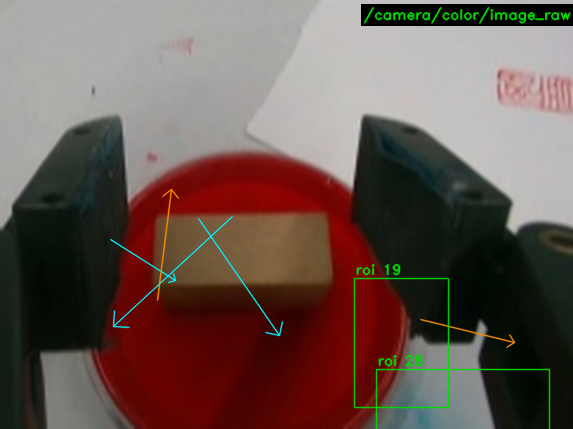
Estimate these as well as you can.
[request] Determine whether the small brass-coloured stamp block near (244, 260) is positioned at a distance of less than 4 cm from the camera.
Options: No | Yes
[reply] No
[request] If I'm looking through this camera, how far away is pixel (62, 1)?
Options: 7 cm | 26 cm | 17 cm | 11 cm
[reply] 17 cm
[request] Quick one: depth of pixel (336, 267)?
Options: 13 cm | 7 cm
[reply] 13 cm
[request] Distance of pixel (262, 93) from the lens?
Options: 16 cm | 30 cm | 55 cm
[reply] 16 cm
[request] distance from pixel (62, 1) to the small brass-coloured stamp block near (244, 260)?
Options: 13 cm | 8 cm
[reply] 13 cm
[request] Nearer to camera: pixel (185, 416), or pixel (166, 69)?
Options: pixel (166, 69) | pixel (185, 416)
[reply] pixel (185, 416)
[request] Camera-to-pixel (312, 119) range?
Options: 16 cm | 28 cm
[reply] 16 cm
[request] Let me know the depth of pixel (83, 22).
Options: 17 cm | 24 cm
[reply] 17 cm
